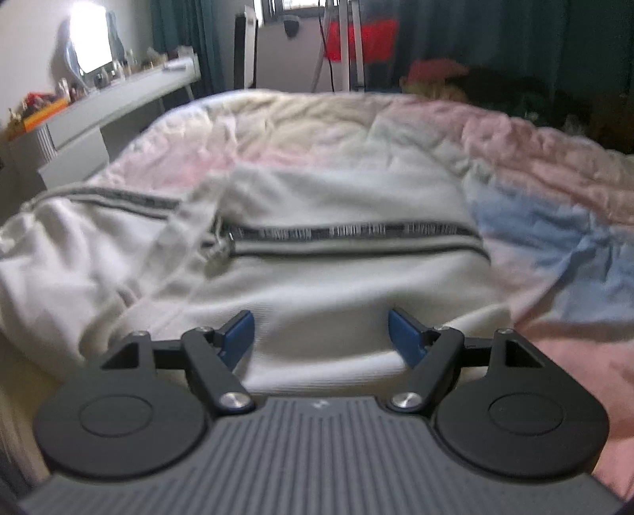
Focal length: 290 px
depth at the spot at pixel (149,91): 118.2cm
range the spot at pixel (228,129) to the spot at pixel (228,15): 163.7cm
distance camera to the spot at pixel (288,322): 15.7cm
